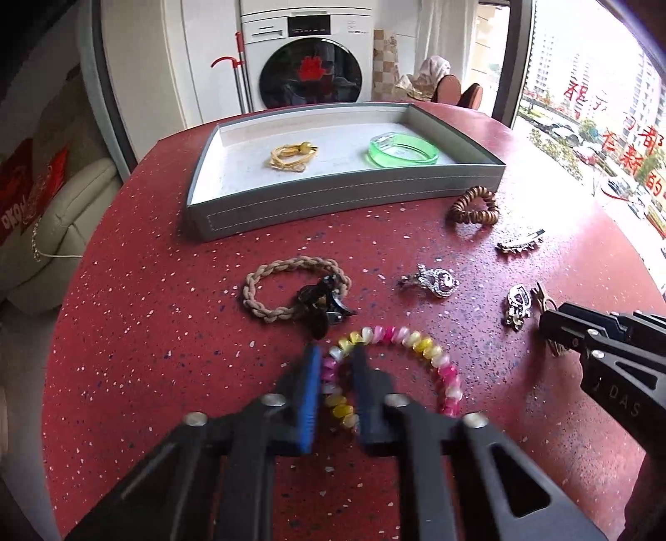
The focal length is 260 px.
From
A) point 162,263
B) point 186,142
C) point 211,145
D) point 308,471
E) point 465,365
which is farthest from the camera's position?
point 186,142

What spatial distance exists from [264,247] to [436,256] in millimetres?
124

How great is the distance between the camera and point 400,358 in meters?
0.130

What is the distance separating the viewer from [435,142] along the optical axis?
0.958ft

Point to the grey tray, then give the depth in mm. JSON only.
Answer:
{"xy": [333, 203], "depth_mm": 192}

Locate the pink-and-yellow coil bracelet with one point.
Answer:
[420,341]

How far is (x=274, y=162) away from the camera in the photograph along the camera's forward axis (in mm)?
240

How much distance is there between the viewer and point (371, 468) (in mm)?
97

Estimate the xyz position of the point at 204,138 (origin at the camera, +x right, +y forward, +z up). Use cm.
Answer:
(-22.3, 34.3, 24.8)

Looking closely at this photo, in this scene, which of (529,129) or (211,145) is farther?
(529,129)

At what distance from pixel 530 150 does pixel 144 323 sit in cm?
61.9

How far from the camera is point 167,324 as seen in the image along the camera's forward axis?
14.3cm

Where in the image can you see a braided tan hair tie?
(291,286)

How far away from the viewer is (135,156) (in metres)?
0.735

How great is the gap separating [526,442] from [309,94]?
4.524 feet

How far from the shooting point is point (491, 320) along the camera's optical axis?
0.464ft

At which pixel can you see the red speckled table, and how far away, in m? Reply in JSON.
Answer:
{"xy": [145, 333], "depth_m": 0.139}

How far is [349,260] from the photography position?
0.564ft

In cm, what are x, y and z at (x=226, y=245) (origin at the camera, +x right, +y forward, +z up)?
(-8.4, 18.3, 3.0)

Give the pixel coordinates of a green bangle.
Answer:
(403, 150)

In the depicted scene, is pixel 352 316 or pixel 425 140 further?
pixel 425 140

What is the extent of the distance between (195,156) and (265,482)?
392 millimetres
